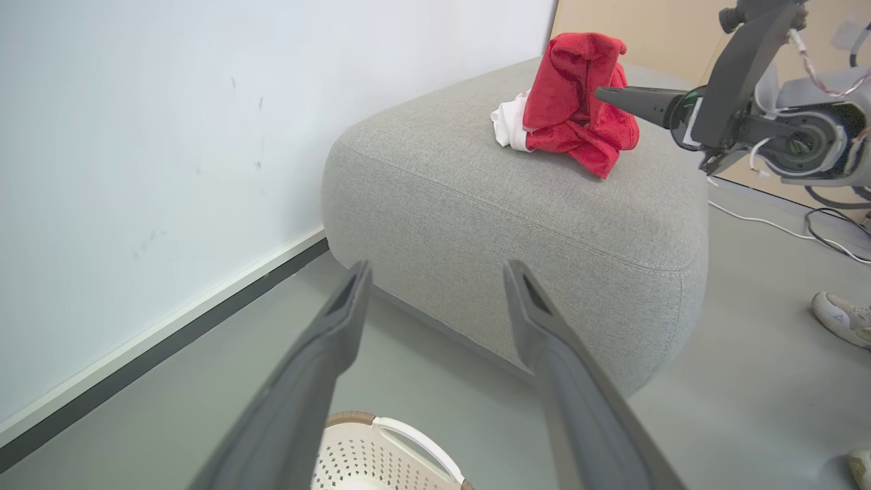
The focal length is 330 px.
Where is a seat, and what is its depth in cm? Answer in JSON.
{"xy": [517, 218], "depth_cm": 38.8}
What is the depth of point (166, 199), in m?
0.442
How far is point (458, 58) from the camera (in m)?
0.881
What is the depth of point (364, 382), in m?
0.544
